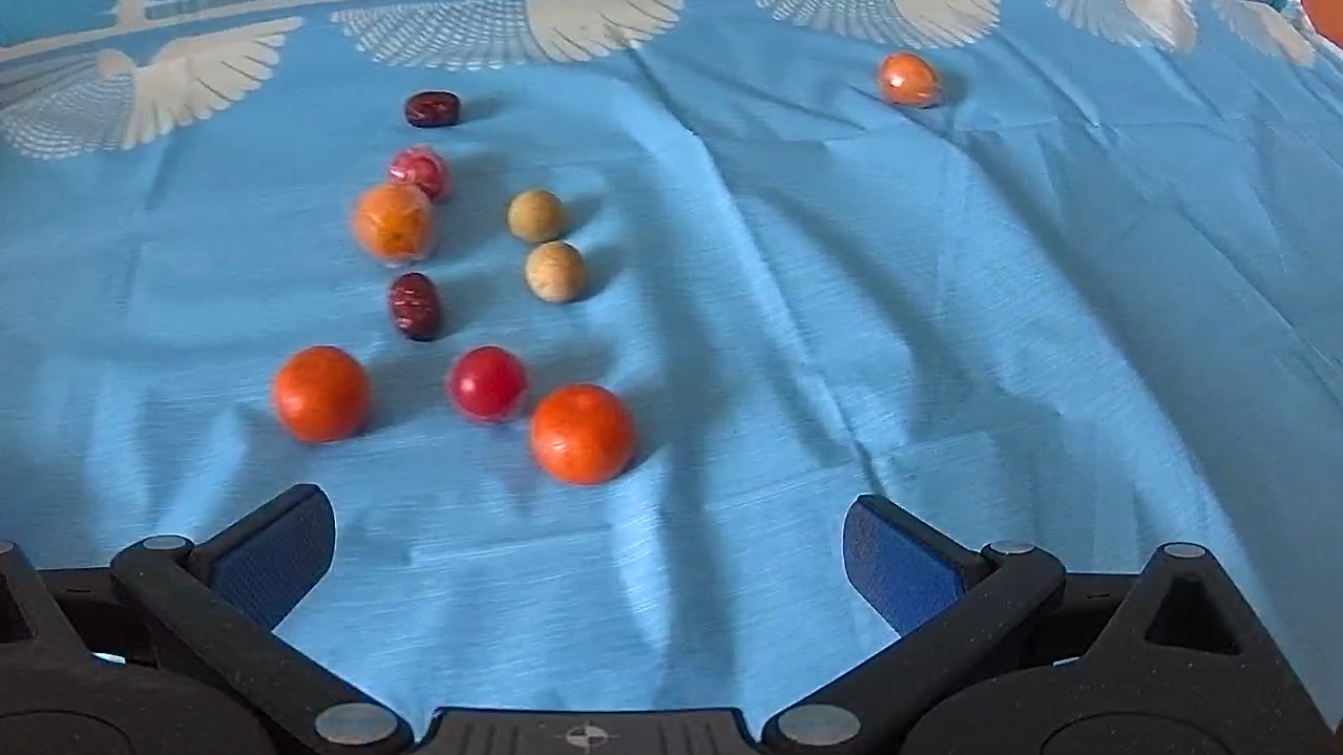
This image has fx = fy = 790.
1. What's the straight distance from the blue cloth @ (913, 344) over to the wrapped red fruit @ (421, 171)?
9.7 inches
2. I'm about to grab the red tomato. How wide is it?
1.1 inches
3. When you look at this photo, can you tell me which of the two, the wrapped red fruit or the blue cloth, is positioned farther away from the camera that took it?
the wrapped red fruit
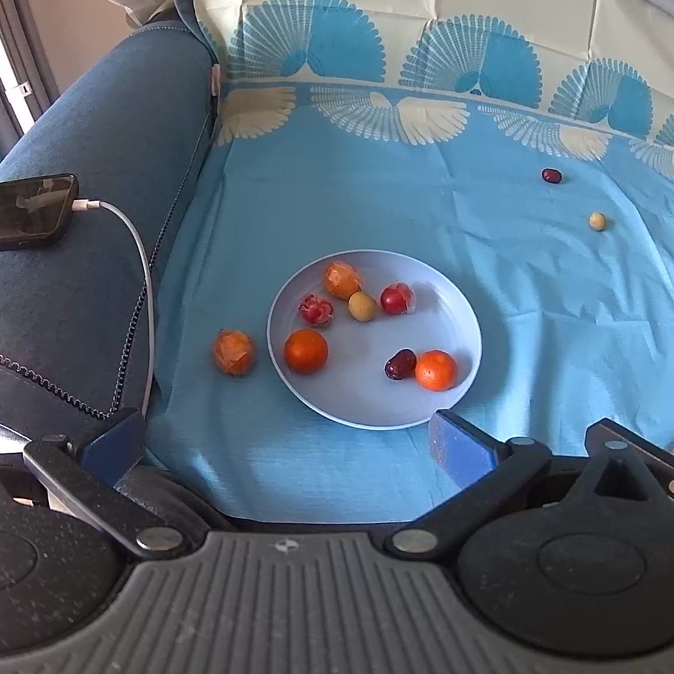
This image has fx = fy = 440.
4. What's the straight distance from the wrapped red fruit @ (315, 310) over to the blue patterned cloth @ (361, 198)?
8.2 inches
5. I'm about to grab the pale blue plate. How wide is it?
7.8 inches
6. When you look at this photo, can you tell me which of the two, the blue patterned cloth or the yellowish round fruit @ (362, 305), is positioned farther away from the camera that took it?
the blue patterned cloth
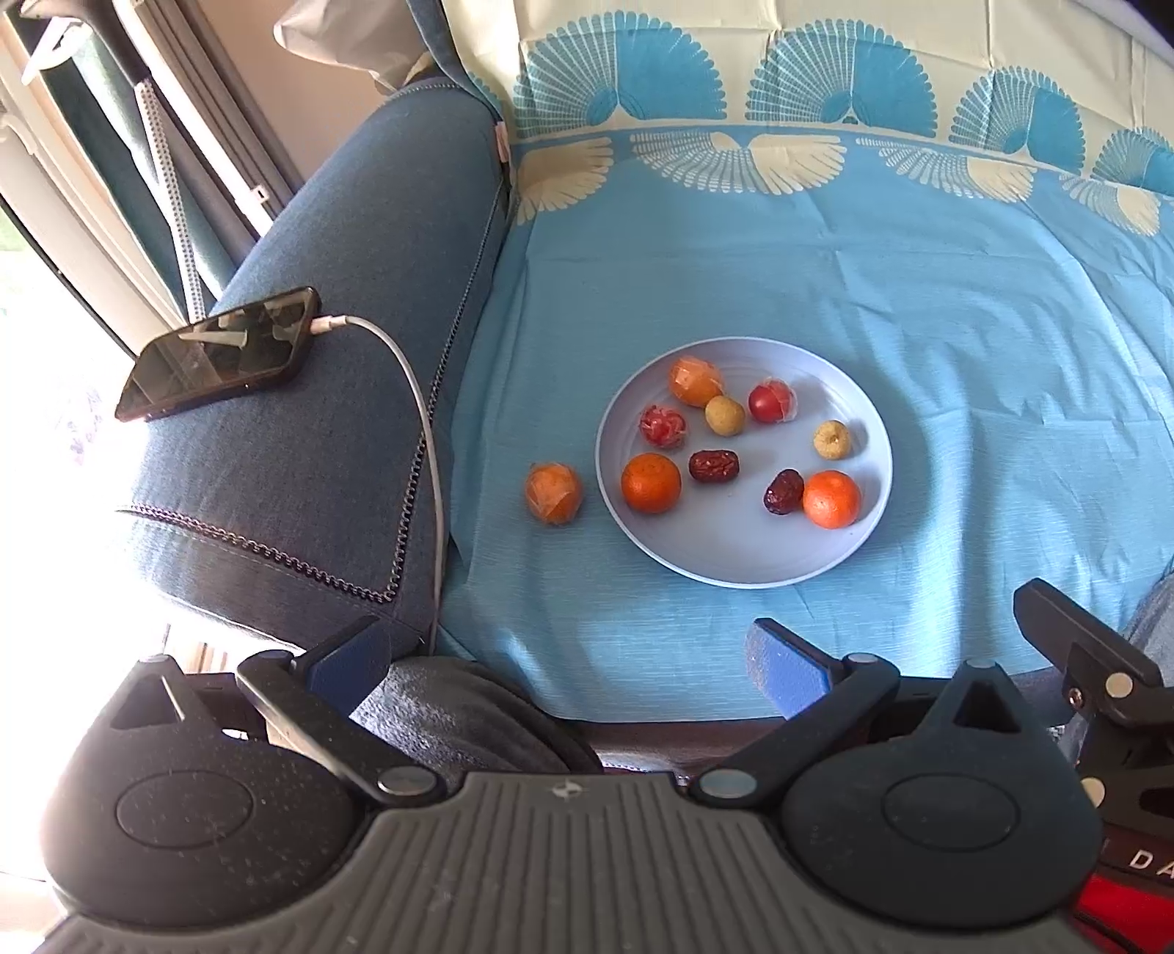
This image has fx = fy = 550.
7. What's the straight distance from the blue cloth @ (843, 293) over to the wrapped orange fruit @ (552, 494)?
12.6 inches
8. I'm about to grab the wrapped orange fruit. How wide is it?
1.4 inches
9. When you look at this photo, can you tell me which of the two, the wrapped orange fruit or the blue cloth, is positioned farther away from the camera that took it?
the blue cloth
